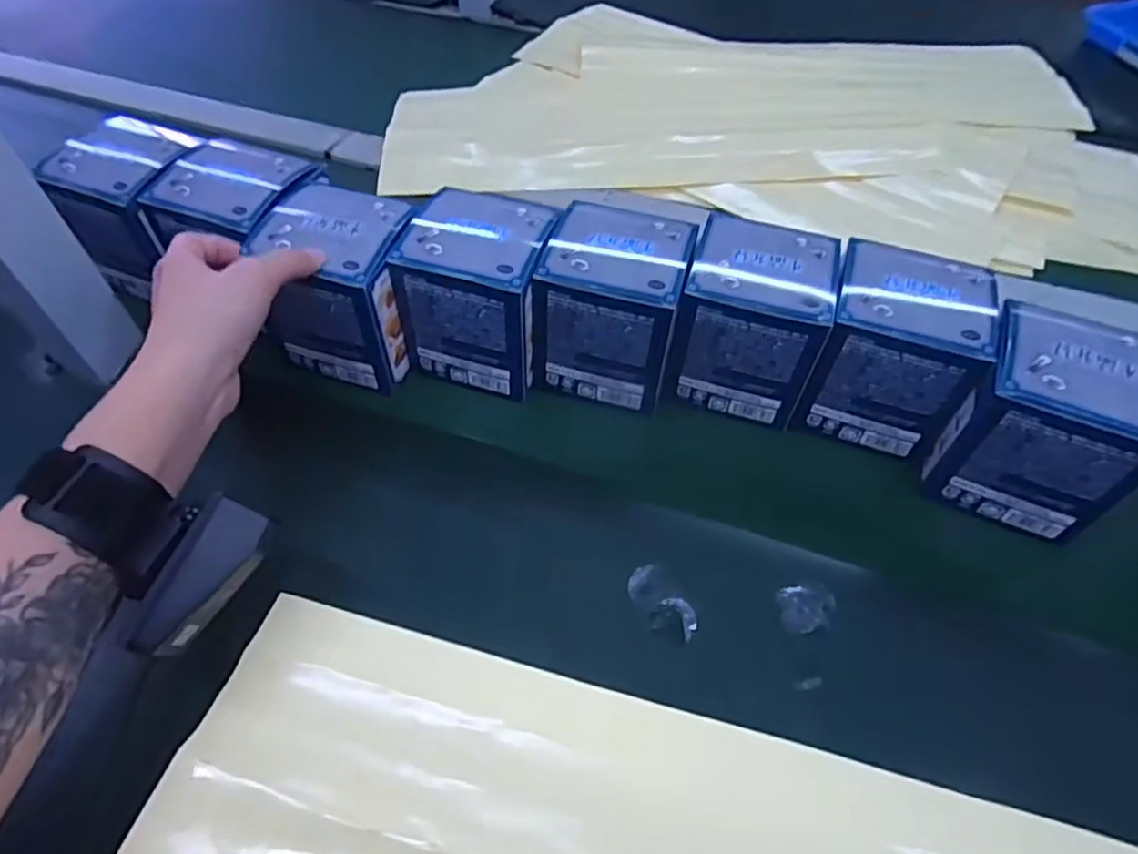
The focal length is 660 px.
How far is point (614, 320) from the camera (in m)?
0.37
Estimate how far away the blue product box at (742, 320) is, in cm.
40.4
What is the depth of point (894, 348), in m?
0.35
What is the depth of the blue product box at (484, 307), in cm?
41.5
